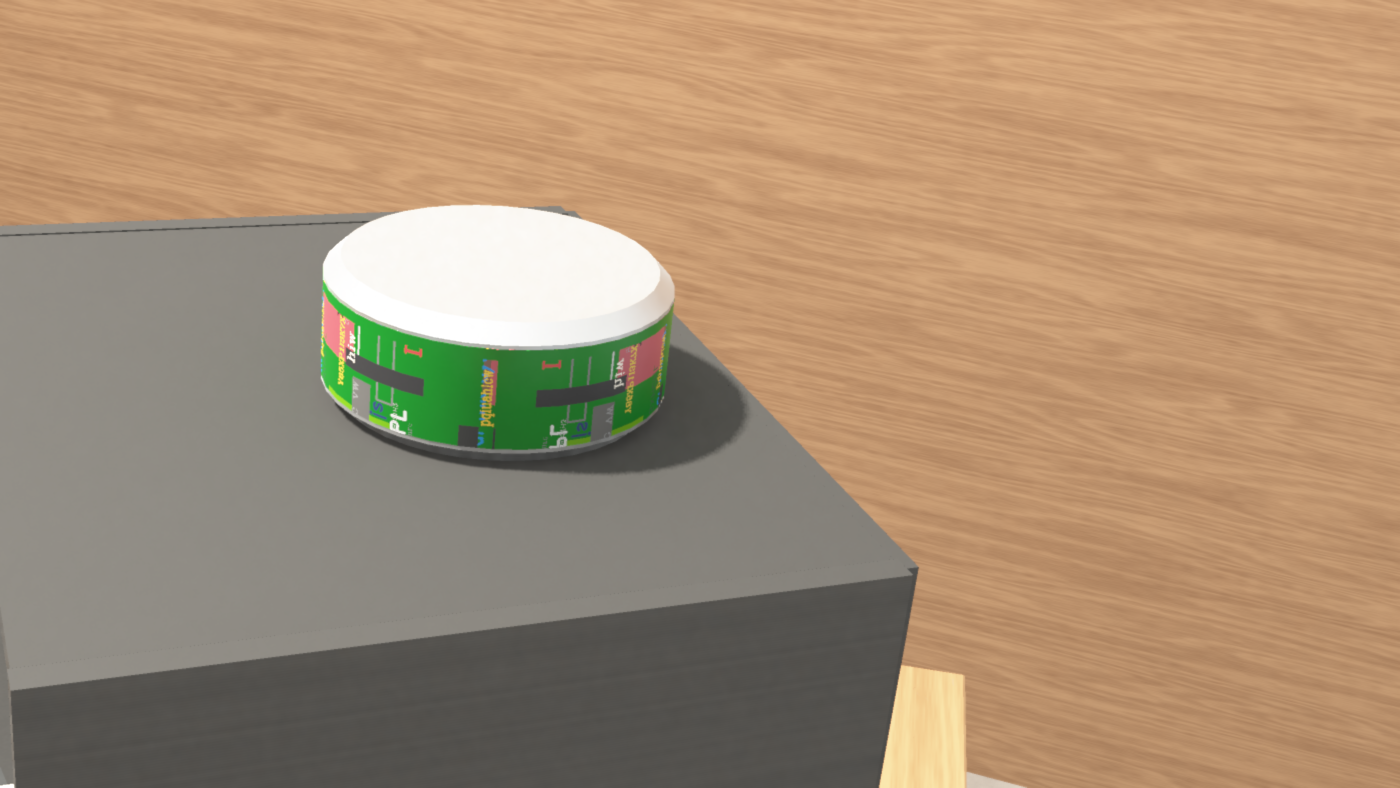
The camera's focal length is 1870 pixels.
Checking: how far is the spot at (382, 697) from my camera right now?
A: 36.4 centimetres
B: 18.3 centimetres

A

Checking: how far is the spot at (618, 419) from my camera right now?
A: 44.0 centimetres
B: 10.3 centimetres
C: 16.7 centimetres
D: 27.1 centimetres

A

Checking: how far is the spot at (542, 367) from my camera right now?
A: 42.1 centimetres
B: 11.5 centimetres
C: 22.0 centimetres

A

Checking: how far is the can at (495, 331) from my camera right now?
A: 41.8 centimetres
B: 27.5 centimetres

A

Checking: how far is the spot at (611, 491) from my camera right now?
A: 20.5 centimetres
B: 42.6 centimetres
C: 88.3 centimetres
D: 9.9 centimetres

B

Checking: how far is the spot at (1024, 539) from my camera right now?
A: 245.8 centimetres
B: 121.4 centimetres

A

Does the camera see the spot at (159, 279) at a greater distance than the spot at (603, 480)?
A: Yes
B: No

A

